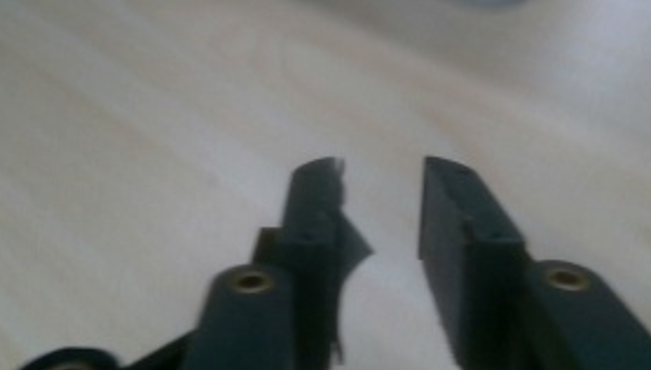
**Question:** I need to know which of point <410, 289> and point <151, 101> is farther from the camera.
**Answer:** point <151, 101>

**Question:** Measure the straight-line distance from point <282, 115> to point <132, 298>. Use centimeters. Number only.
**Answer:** 8.7

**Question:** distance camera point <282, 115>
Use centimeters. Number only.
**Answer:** 20.4

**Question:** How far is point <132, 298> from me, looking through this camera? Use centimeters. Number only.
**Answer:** 16.9

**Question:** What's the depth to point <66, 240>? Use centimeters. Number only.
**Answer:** 18.2

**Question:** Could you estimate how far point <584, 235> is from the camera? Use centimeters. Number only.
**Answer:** 16.9

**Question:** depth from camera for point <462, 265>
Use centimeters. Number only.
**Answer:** 7.7

